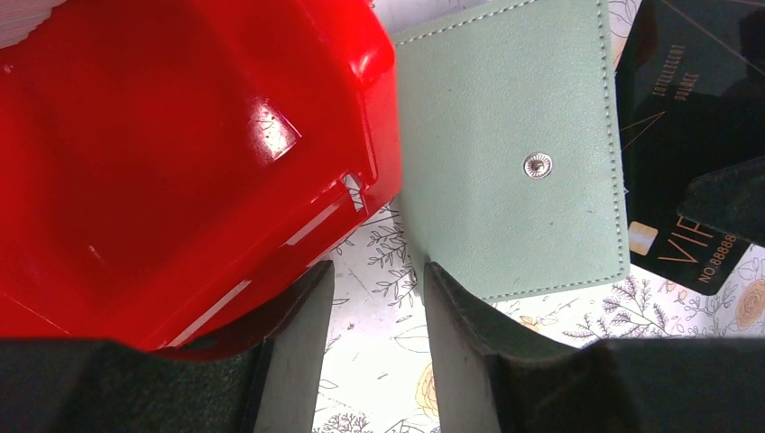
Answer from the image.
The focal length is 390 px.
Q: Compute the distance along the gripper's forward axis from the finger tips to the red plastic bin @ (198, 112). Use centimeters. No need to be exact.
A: 2 cm
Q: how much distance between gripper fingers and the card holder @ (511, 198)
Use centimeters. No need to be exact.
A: 6 cm
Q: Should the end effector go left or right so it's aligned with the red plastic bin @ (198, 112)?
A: Left
